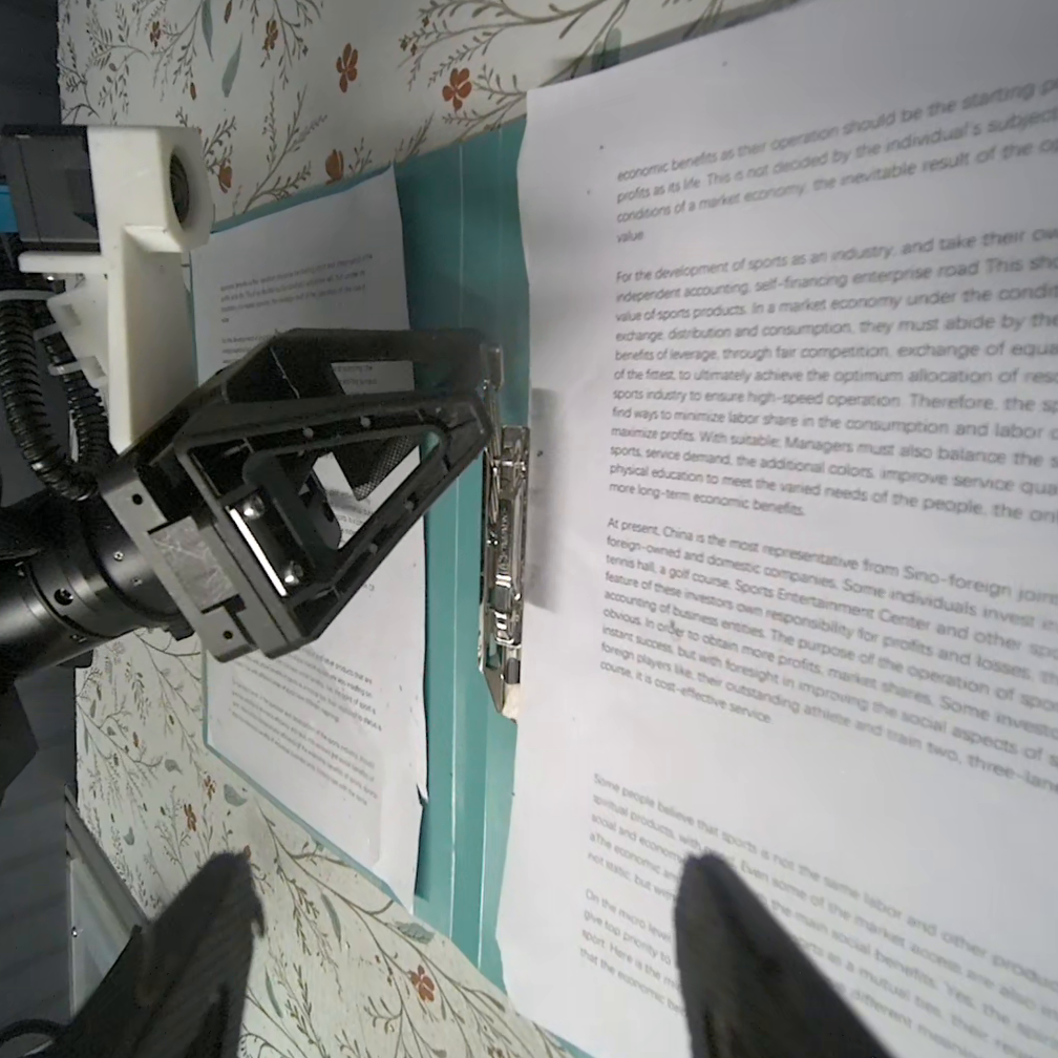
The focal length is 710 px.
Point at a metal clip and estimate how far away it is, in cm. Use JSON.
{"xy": [504, 553], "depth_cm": 26.2}
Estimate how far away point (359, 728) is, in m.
0.341
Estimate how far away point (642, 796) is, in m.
0.230
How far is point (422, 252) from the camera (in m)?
0.286
